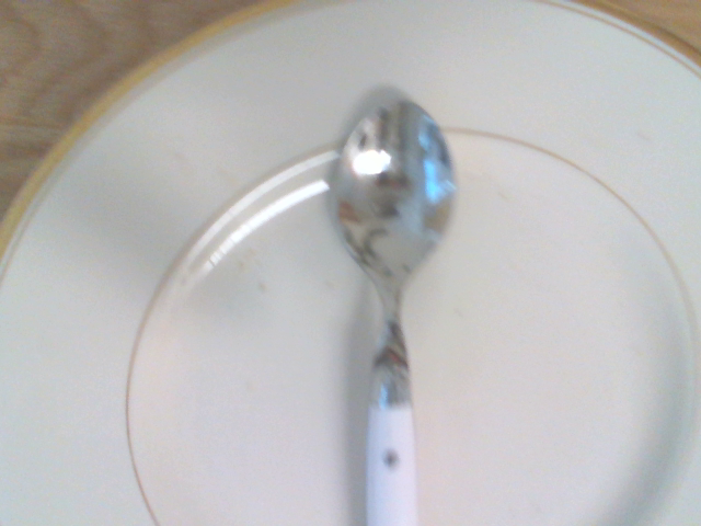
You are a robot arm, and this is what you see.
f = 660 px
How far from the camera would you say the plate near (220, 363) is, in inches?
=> 7.2 inches.
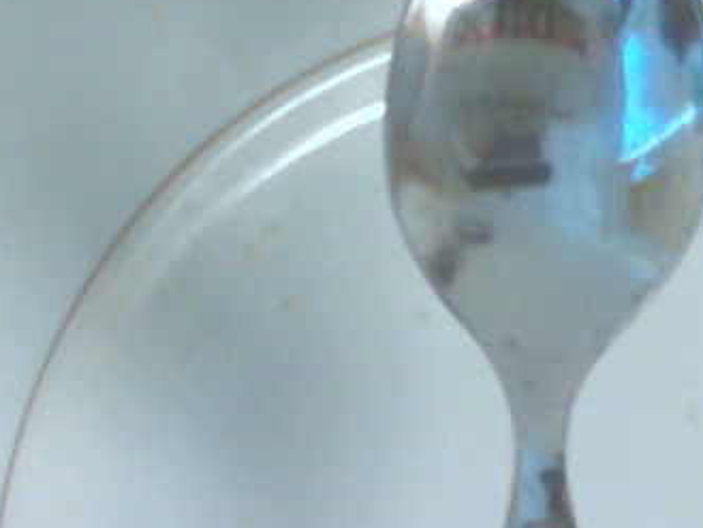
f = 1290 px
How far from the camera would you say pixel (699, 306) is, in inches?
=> 7.0 inches.
